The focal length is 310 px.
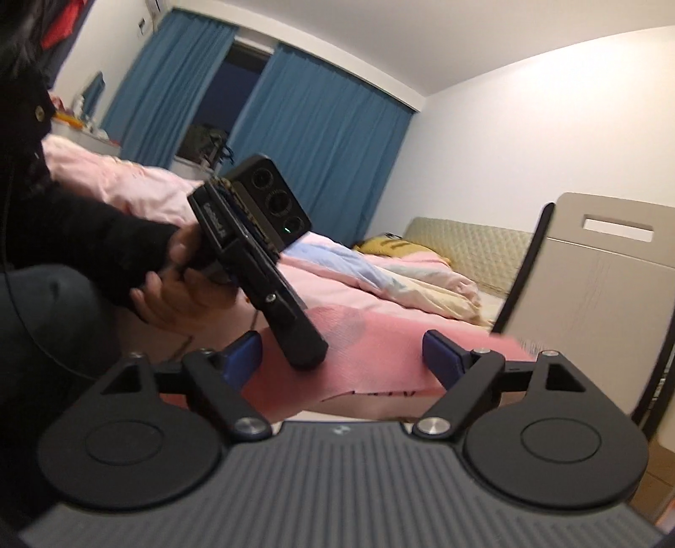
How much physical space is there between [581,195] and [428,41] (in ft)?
10.306

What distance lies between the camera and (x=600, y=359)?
0.344 metres

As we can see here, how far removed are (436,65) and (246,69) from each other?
2250 millimetres

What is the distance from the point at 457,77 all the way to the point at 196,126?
10.054 feet

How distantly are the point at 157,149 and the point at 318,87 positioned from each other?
6.703 ft

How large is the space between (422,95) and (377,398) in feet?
13.499

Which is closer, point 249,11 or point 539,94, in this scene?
point 539,94

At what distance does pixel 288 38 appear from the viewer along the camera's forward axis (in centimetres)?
305.5

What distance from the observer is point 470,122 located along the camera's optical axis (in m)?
2.504

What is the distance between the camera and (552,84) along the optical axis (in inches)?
64.72

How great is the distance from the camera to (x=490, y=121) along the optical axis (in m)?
2.230

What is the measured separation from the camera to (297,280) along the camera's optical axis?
20.31 inches

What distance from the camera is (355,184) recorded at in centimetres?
357.5

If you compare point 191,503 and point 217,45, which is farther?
point 217,45

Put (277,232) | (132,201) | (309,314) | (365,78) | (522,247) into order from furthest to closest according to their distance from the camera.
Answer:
(365,78) > (522,247) > (132,201) > (277,232) > (309,314)

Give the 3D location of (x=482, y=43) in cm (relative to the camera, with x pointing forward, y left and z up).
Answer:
(223.6, -136.2, 219.2)

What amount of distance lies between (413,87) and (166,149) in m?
3.141

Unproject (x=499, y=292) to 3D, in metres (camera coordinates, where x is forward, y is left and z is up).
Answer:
(1.513, -0.835, -0.136)

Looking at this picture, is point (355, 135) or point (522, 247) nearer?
point (522, 247)

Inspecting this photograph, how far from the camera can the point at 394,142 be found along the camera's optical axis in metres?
3.638

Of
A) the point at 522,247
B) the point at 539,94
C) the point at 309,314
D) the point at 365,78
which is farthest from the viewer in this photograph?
the point at 365,78

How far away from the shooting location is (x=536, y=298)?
495mm

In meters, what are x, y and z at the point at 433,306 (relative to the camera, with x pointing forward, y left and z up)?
(0.739, -0.222, -0.096)
